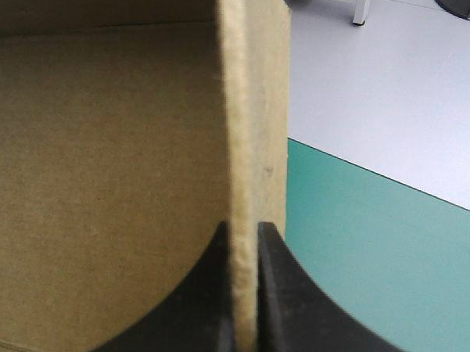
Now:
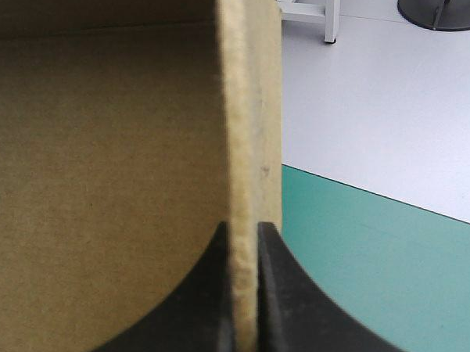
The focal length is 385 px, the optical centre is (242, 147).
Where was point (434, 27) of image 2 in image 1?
[469, 17]
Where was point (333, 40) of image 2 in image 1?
[362, 22]
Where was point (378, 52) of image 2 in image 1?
[409, 38]
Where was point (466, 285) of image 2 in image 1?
out of view
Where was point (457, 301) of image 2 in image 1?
out of view
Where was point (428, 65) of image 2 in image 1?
[460, 56]
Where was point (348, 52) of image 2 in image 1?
[377, 36]
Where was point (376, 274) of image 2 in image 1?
[425, 280]
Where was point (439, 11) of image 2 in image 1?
out of view
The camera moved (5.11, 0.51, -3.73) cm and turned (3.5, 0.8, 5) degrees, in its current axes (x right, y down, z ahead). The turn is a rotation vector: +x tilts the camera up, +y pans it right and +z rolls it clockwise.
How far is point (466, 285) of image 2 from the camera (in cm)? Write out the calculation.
In image 1: out of view, so can't triangulate
Depth ≈ 44.3 cm
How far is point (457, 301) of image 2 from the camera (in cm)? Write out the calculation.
In image 1: out of view, so can't triangulate
Depth ≈ 43.4 cm
